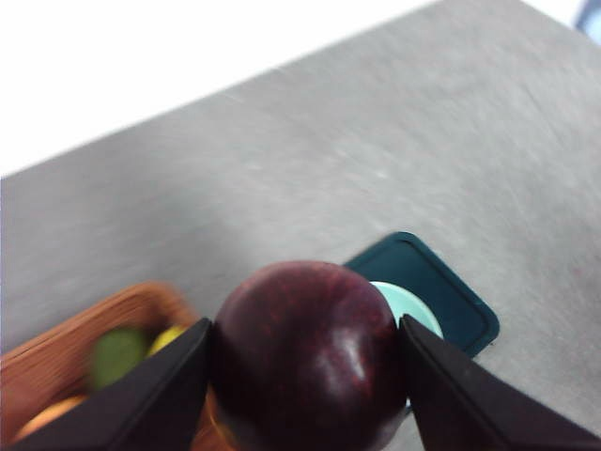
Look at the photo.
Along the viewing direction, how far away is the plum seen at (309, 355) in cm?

Maybe 9.9 cm.

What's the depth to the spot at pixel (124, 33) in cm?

It's 51.8 cm away.

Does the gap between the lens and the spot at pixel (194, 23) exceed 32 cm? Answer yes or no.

Yes.

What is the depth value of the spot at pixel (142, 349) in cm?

Roughly 38.8 cm from the viewpoint.

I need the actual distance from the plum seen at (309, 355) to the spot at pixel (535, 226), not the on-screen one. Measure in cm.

That's roughly 54.7 cm.

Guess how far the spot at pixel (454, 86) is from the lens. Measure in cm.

About 71.3 cm from the camera.

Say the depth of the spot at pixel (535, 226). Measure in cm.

55.8 cm from the camera.

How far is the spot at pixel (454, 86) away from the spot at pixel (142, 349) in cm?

I get 61.6 cm.

